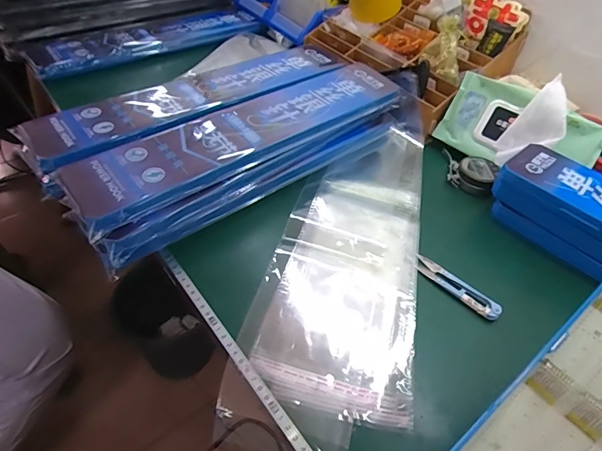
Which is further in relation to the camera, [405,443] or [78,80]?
[78,80]

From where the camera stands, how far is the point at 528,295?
0.419 m

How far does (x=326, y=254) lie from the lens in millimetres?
454

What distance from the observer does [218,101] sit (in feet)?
1.761

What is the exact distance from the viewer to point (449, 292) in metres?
0.423

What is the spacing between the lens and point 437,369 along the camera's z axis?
36.5cm

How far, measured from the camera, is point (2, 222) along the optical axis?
1.430 meters

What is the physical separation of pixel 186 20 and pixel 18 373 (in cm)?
69.4

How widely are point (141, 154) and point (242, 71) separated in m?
0.224

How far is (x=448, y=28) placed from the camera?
0.585 m

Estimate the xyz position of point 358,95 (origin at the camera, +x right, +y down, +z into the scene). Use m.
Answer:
(0.080, -0.180, 0.559)

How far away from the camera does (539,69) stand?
24.64 inches

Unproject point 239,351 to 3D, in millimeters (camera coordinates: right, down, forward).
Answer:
(-56, 114, 368)

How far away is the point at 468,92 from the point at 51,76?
2.112ft

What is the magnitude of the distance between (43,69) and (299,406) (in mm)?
643

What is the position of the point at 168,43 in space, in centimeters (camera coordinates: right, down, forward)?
(-25.5, -35.2, 78.4)

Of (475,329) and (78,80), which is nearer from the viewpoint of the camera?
(475,329)

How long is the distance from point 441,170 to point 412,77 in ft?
0.491

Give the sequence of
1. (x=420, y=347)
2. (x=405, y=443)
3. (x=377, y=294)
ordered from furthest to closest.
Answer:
(x=377, y=294) > (x=420, y=347) > (x=405, y=443)

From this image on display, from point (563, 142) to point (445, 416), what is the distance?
1.297 ft

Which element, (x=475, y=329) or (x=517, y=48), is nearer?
(x=475, y=329)

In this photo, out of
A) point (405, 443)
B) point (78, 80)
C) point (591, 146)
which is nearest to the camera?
point (405, 443)

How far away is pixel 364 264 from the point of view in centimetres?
44.6
